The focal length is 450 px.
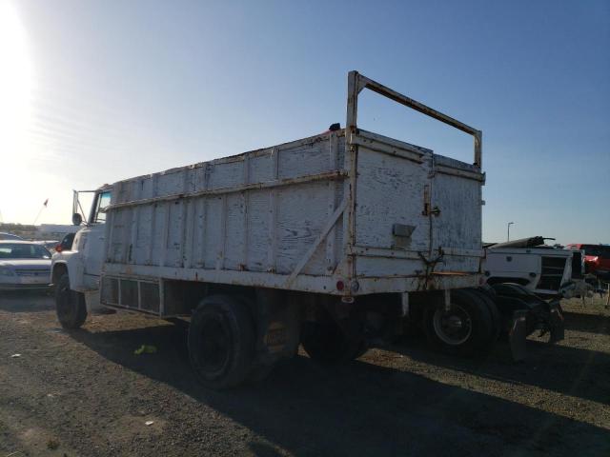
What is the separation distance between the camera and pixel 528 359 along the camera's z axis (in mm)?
7215

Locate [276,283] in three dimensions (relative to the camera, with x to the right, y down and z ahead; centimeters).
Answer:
(-29, 56, 461)

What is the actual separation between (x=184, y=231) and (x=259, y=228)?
1500 millimetres

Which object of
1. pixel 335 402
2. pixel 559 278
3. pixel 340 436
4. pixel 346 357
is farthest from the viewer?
pixel 559 278

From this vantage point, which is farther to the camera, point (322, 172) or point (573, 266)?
point (573, 266)

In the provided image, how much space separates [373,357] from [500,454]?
3437mm

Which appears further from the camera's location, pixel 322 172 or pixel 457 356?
pixel 457 356

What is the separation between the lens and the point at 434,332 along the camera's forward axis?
7438 mm

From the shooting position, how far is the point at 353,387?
17.9 feet

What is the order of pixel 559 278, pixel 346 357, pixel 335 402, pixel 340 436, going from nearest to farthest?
pixel 340 436, pixel 335 402, pixel 346 357, pixel 559 278

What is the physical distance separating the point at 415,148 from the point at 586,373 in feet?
14.0

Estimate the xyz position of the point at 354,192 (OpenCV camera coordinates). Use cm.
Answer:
(45, -33, 413)

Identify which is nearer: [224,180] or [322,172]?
[322,172]

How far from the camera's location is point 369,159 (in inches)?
171

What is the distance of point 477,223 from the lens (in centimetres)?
612

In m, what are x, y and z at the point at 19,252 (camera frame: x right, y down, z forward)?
(-8.45, 0.72, 13.34)

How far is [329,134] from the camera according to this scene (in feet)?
14.3

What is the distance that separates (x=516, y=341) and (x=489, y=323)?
0.68 m

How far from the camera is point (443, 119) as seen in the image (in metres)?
5.85

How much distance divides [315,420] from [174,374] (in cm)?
226

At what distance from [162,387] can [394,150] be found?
3718 millimetres

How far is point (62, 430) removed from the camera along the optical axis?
3951mm

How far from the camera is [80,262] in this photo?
26.5 ft
